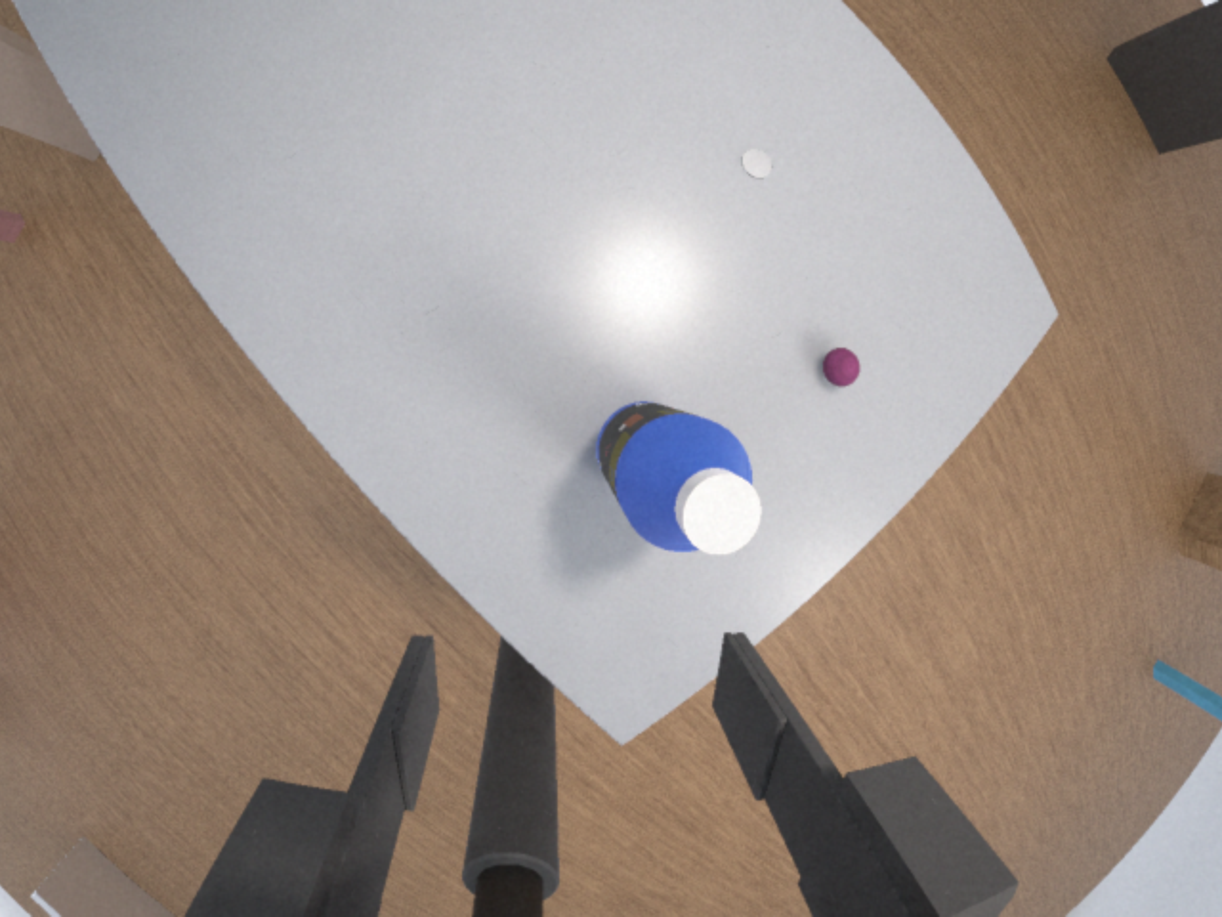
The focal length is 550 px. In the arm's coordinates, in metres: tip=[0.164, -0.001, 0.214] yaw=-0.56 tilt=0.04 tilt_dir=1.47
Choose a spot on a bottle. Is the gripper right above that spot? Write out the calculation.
Bottle: pixel (669, 469)
Where the gripper would land: (557, 471)
Gap right in the picture ≈ 0.042 m
Gap up in the picture ≈ 0.027 m
Picture right, in the arm's axes = (cos(yaw), sin(yaw)) = (cos(-0.56), sin(-0.56)) = (0.847, -0.531)
Picture up, in the arm's axes = (-sin(yaw), cos(yaw)) = (0.531, 0.847)
Move = gap right * picture right + gap up * picture up = 0.042 * (0.847, -0.531) + 0.027 * (0.531, 0.847) = (0.050, 0.001) m
Target = tip + move = (0.164, -0.001) + (0.050, 0.001) = (0.214, 0.000) m
Length of the move = sqrt(0.050^2 + 0.001^2) = 0.050 m
Lined up (within 0.02 m)? 0.050 >= 0.02, so no
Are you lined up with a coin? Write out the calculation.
Coin: pixel (757, 163)
Where the gripper would land: (557, 471)
Gap right in the picture ≈ 0.136 m
Gap up in the picture ≈ 0.215 m
Picture right, in the arm's axes = (cos(yaw), sin(yaw)) = (cos(-0.56), sin(-0.56)) = (0.847, -0.531)
Picture up, in the arm's axes = (-sin(yaw), cos(yaw)) = (0.531, 0.847)
Move = gap right * picture right + gap up * picture up = 0.136 * (0.847, -0.531) + 0.215 * (0.531, 0.847) = (0.229, 0.110) m
Target = tip + move = (0.164, -0.001) + (0.229, 0.110) = (0.393, 0.109) m
Length of the move = sqrt(0.229^2 + 0.110^2) = 0.254 m
Lined up (within 0.02 m)? 0.254 >= 0.02, so no
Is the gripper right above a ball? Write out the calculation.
Ball: pixel (841, 367)
Where the gripper would land: (557, 471)
Gap right in the picture ≈ 0.186 m
Gap up in the picture ≈ 0.074 m
Picture right, in the arm's axes = (cos(yaw), sin(yaw)) = (cos(-0.56), sin(-0.56)) = (0.847, -0.531)
Picture up, in the arm's axes = (-sin(yaw), cos(yaw)) = (0.531, 0.847)
Move = gap right * picture right + gap up * picture up = 0.186 * (0.847, -0.531) + 0.074 * (0.531, 0.847) = (0.197, -0.036) m
Target = tip + move = (0.164, -0.001) + (0.197, -0.036) = (0.361, -0.037) m
Length of the move = sqrt(0.197^2 + (-0.036)^2) = 0.200 m
Lined up (within 0.02 m)? 0.200 >= 0.02, so no
